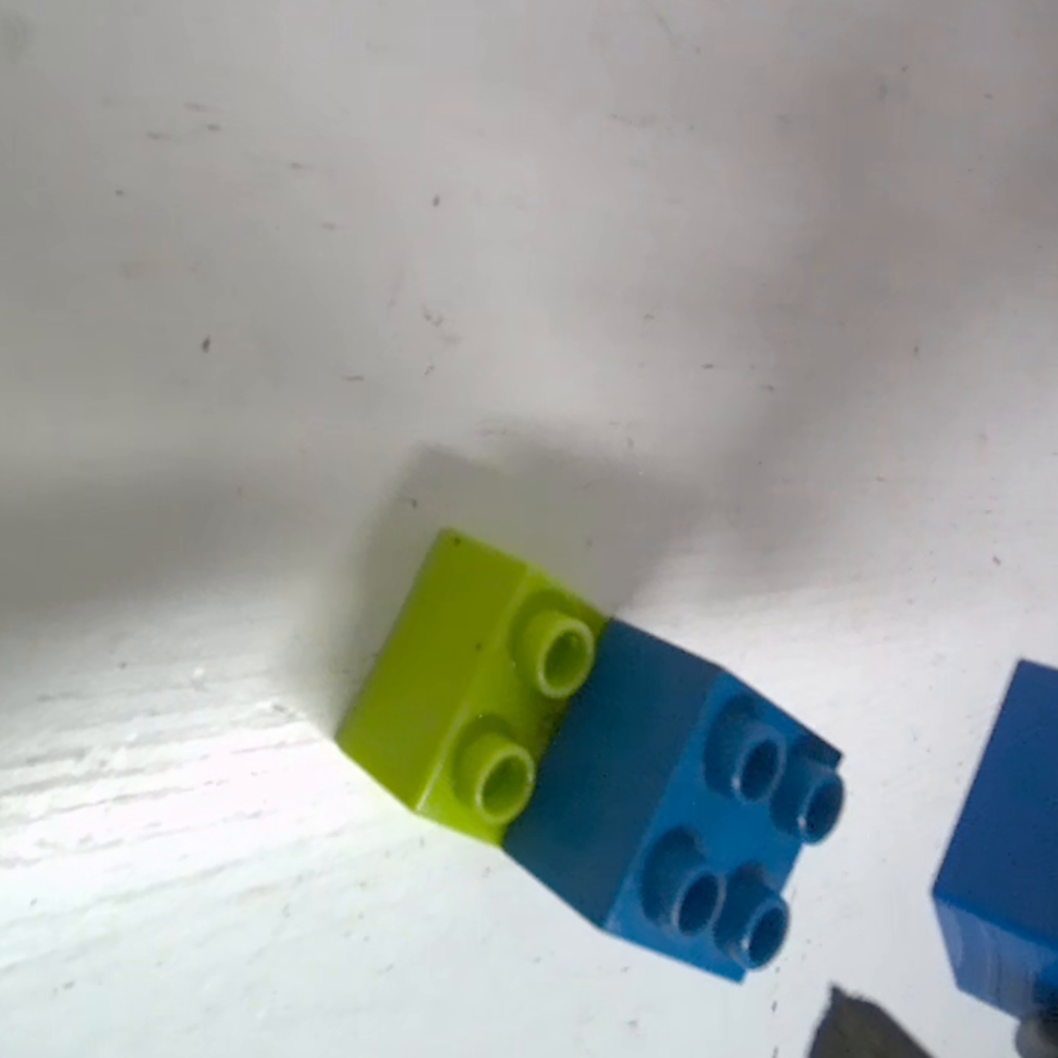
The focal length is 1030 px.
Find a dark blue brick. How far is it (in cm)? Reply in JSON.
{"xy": [685, 799], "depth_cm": 12.3}
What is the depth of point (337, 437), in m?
0.125
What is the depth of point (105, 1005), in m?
0.126
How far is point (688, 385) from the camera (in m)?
0.155
